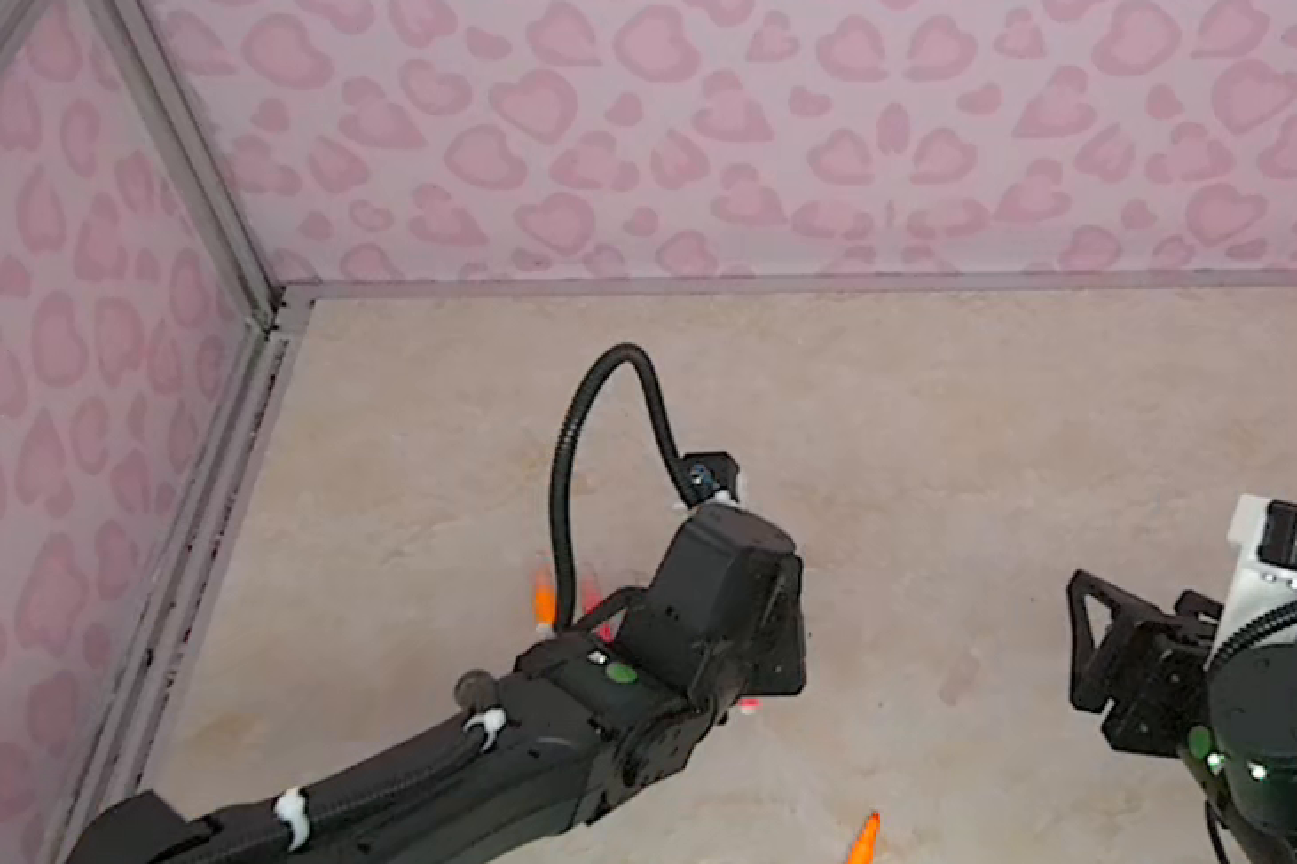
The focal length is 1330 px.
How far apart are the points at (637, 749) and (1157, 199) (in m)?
0.783
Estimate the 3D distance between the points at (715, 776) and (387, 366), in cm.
50.3
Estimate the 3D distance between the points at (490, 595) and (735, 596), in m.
0.410
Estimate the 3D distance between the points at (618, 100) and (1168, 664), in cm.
69.9
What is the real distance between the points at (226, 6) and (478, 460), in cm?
40.6
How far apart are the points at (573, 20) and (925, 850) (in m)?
0.685
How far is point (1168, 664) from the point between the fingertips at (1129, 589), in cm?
11.0
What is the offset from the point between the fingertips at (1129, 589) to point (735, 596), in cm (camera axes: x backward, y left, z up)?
5.7, 21.5, 0.5
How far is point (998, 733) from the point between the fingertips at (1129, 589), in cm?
25.6
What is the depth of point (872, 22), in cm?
106.3
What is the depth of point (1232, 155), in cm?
116.5
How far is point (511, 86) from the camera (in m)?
1.101
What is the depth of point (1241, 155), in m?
1.164
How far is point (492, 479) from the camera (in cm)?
110.2
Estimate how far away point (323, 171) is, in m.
1.165
